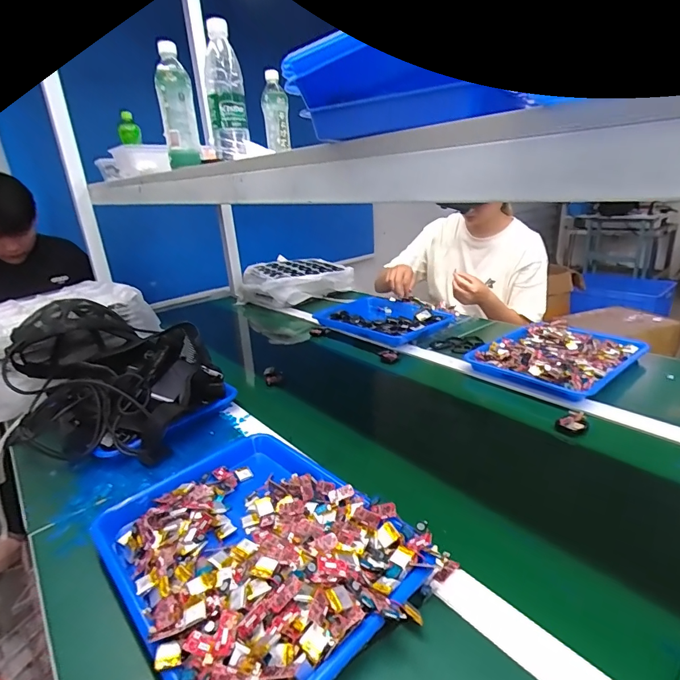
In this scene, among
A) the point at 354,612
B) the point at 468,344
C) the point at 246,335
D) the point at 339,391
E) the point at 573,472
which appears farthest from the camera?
the point at 339,391

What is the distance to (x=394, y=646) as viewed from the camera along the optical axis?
36.0cm

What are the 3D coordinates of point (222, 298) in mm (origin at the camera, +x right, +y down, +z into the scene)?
(-427, -150, 1534)

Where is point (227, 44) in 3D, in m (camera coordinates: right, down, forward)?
(-0.184, -0.484, 0.691)

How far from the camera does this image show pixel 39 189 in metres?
1.317

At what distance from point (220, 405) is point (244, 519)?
0.282m

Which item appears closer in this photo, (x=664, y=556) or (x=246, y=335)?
(x=664, y=556)

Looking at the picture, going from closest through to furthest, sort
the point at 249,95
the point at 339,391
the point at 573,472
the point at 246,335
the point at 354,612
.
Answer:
the point at 354,612 < the point at 249,95 < the point at 573,472 < the point at 246,335 < the point at 339,391

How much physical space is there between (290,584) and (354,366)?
1.546 meters

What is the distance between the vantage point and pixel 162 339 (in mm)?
782

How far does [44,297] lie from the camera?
3.312 feet

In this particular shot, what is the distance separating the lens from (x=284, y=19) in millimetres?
857

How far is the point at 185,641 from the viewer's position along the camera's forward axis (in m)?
0.346

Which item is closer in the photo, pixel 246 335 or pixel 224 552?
pixel 224 552

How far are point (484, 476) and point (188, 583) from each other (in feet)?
3.435

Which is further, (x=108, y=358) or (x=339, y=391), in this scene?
(x=339, y=391)

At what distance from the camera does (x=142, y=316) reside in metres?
0.916

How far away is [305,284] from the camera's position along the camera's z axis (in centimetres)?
128.3

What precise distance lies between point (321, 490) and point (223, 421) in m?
0.286

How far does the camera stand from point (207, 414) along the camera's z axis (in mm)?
711

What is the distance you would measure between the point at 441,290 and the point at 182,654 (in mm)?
1144

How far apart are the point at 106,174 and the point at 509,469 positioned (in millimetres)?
1369

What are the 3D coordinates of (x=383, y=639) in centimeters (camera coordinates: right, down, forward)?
(3.8, 26.1, 36.7)
